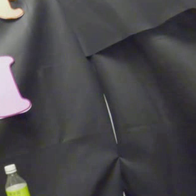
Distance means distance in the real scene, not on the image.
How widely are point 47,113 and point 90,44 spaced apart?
44.5 centimetres

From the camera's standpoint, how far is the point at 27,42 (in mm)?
866

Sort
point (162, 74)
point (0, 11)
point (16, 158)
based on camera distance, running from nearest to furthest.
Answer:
point (16, 158), point (162, 74), point (0, 11)

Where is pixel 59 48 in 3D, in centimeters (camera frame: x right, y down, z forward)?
(-16.0, -26.9, 94.9)

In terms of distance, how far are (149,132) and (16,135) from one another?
556mm

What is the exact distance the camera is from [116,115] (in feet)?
3.14

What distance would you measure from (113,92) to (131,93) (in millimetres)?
99

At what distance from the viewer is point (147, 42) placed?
31.32 inches

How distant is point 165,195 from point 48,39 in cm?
95.1

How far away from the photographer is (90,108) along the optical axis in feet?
3.06

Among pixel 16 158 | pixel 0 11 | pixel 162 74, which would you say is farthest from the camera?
pixel 0 11

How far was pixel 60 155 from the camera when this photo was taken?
0.81 meters

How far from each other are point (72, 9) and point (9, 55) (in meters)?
0.47

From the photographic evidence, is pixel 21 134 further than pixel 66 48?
No

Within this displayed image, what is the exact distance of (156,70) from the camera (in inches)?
31.49

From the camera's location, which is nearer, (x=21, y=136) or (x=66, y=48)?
(x=21, y=136)

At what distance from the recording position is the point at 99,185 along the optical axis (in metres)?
0.88

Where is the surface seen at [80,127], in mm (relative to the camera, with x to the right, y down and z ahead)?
(-78, 146, 880)

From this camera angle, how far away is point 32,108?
2.604ft

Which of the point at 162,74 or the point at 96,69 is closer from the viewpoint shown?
the point at 162,74

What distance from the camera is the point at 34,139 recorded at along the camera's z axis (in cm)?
76.1

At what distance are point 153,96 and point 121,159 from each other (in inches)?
14.80

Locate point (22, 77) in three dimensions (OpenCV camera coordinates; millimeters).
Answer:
(-302, -101, 802)
